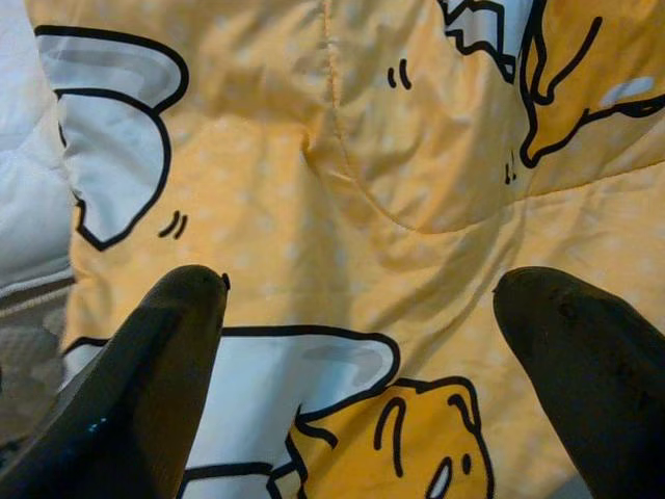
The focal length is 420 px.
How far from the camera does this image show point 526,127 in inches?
11.84

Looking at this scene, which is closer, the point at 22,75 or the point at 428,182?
the point at 428,182

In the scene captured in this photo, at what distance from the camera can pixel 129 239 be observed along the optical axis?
0.946 ft

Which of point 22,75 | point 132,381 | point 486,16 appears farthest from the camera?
point 22,75

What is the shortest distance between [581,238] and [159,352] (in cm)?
34.1

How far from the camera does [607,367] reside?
0.068 meters

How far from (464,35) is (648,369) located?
266 millimetres

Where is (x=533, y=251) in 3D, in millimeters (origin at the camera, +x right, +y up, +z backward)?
(157, -4, -328)

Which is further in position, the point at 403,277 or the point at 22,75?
the point at 22,75

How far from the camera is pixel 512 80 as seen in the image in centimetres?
28.4

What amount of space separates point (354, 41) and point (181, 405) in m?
0.266

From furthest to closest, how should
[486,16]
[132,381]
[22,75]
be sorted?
[22,75], [486,16], [132,381]

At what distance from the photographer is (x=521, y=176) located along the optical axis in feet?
1.038

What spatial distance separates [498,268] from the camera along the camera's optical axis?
32.3 cm

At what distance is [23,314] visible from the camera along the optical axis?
0.352 meters

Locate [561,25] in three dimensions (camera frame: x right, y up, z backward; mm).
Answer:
(152, 146, -278)

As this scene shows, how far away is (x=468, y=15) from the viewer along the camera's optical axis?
0.274 metres

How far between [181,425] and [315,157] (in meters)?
0.227

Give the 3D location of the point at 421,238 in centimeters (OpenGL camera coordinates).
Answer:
(6.3, 0.5, -29.9)

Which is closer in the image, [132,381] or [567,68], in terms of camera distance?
[132,381]

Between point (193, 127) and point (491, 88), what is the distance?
199 mm

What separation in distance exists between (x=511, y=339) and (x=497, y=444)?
22.2 cm

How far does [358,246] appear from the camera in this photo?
300 millimetres
